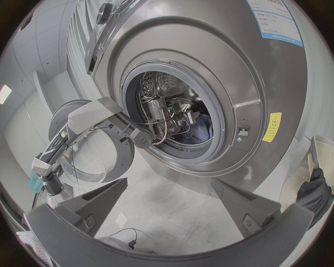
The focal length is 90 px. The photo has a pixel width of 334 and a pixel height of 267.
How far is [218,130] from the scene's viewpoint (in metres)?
0.154

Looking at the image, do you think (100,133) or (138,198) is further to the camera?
(138,198)

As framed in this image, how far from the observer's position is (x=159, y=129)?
0.893 ft

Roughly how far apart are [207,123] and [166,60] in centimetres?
30.3

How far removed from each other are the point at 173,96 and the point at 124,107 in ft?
1.010

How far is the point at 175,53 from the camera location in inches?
4.38

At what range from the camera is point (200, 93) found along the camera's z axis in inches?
5.18

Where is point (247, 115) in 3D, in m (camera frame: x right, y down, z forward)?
(0.122, -0.027, 0.109)

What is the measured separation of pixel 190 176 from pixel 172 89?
1.466 ft

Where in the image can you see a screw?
(248, 222)

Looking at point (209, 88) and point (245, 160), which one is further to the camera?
point (245, 160)

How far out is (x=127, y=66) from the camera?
0.174m

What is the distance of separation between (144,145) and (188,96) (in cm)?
35.0

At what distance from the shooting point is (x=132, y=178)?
706 mm

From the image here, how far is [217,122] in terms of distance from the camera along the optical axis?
0.146m

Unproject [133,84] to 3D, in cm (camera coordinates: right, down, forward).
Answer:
(-9.7, -13.8, 22.9)

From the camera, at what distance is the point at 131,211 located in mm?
462

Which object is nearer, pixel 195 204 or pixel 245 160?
pixel 245 160
